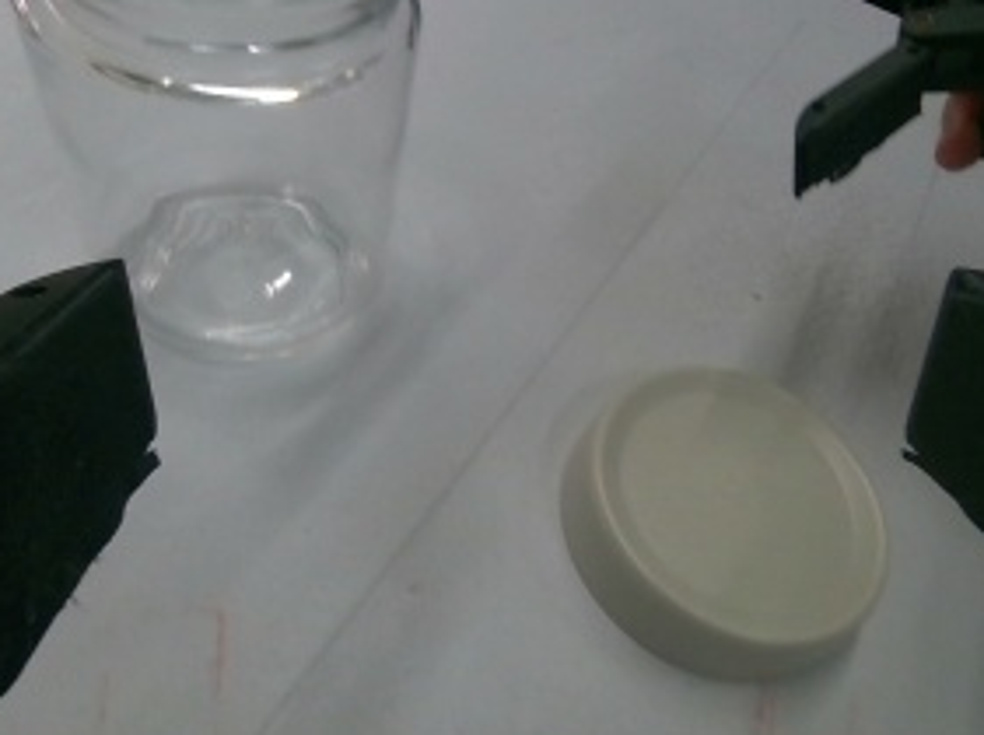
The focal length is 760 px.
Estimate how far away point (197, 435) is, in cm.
19.8
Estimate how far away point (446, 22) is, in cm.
35.4
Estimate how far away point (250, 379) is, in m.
0.21
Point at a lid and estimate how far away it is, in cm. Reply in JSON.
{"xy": [726, 519], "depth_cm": 19.3}
